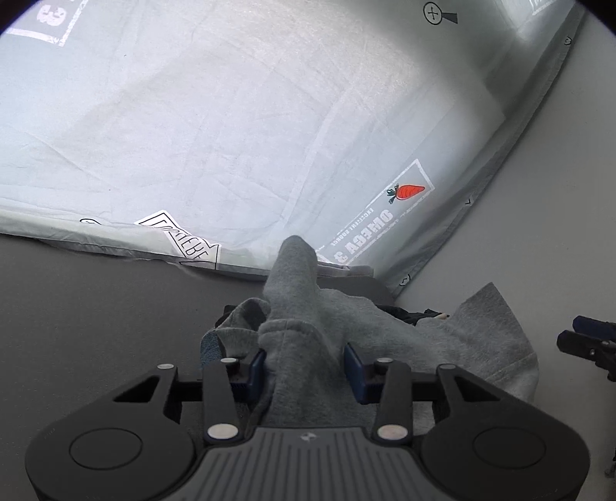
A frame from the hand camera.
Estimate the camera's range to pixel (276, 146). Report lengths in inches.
11.1 inches
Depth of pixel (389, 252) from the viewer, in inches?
19.4 inches
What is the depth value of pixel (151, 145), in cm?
23.0 centimetres
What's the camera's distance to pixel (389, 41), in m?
0.213 metres
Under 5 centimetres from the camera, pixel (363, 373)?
No
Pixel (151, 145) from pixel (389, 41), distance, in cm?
26.3 centimetres
